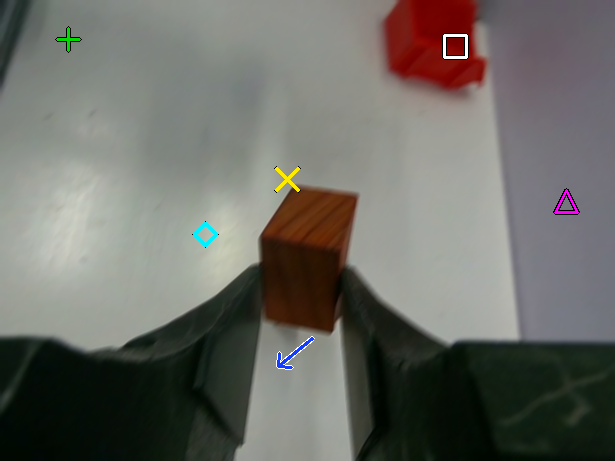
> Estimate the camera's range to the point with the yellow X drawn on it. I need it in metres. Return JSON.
{"result_m": 0.486}
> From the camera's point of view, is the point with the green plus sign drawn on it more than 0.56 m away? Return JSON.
{"result": false}
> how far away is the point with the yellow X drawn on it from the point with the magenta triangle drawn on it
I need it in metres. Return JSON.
{"result_m": 0.397}
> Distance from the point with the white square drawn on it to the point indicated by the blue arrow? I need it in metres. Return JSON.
{"result_m": 0.586}
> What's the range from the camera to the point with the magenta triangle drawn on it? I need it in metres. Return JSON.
{"result_m": 0.533}
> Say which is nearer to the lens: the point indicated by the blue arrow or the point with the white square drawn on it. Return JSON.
{"result": "point indicated by the blue arrow"}
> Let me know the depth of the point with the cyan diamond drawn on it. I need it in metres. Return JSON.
{"result_m": 0.429}
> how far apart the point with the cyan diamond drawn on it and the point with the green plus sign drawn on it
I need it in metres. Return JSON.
{"result_m": 0.275}
